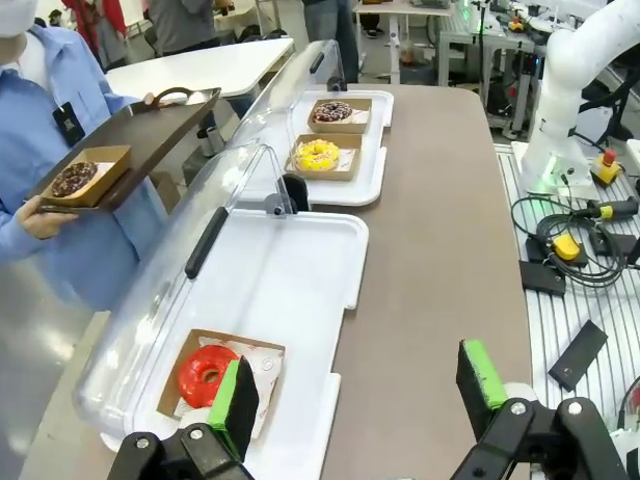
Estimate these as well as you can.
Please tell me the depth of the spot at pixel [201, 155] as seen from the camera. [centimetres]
It's 178.0cm away.

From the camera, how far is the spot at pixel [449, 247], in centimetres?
I'd estimate 59.0cm.

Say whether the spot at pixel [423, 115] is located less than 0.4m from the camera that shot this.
no

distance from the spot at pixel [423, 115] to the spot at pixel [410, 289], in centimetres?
I'd say 52.5cm.

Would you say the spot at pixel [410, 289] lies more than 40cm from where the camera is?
yes

